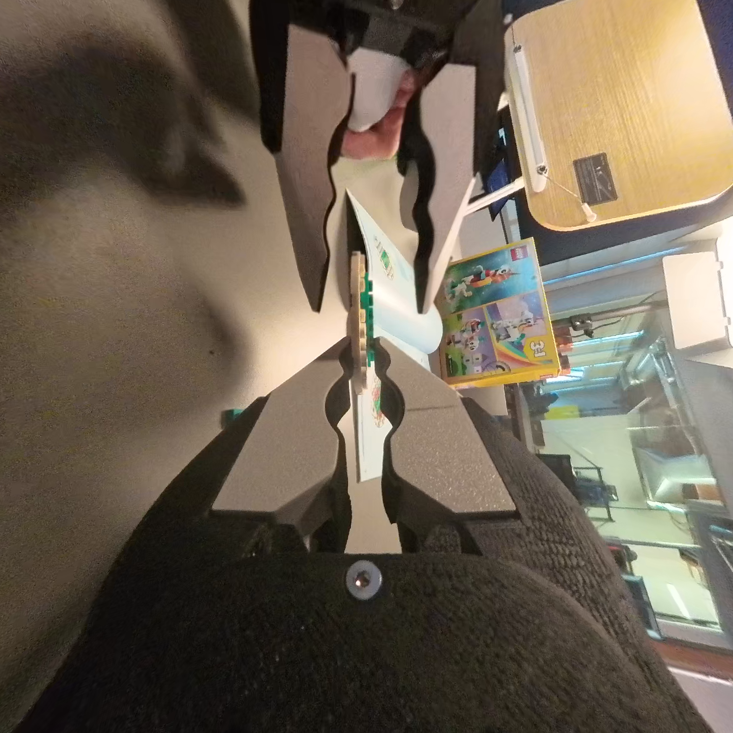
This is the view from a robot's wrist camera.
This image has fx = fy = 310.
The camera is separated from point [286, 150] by 12 cm.
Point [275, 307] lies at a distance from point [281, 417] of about 10 cm.
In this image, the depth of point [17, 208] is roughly 9 cm.
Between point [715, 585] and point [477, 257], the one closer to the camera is point [477, 257].
